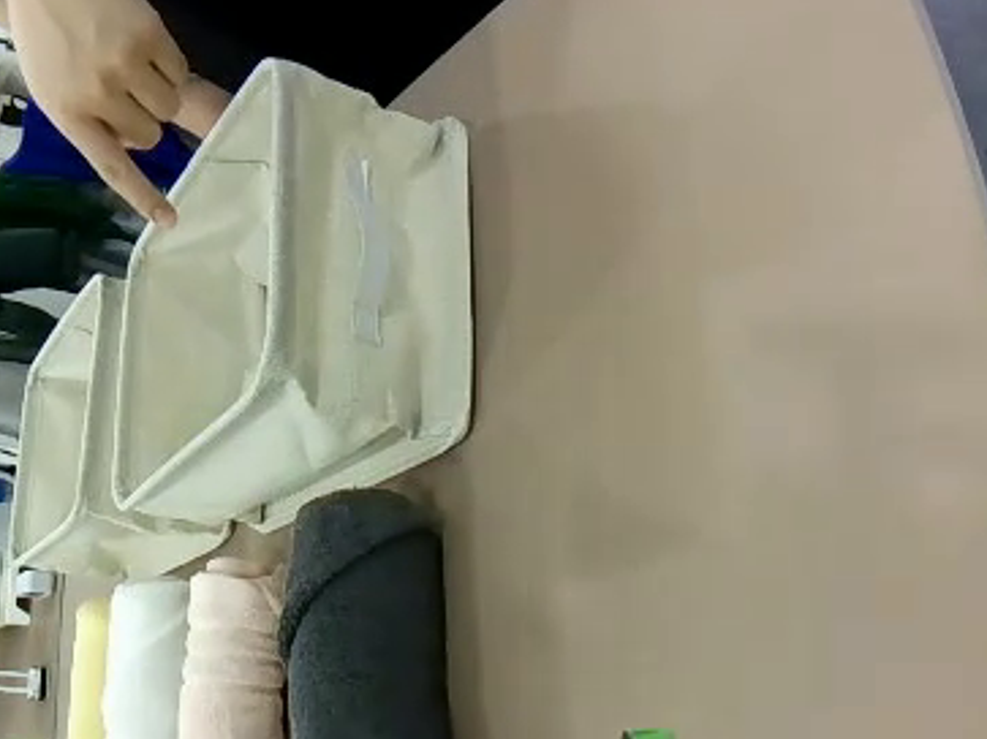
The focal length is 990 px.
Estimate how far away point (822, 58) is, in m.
0.35
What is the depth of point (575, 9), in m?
0.50
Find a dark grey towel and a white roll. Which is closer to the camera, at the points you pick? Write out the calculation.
Dark grey towel: pixel (362, 612), depth ≈ 50.0 cm
White roll: pixel (145, 645), depth ≈ 78.9 cm
Compare the depths: 50.0 < 78.9
Answer: dark grey towel
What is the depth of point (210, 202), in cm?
68.8
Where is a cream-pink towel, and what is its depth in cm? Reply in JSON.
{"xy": [229, 707], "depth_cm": 64.0}
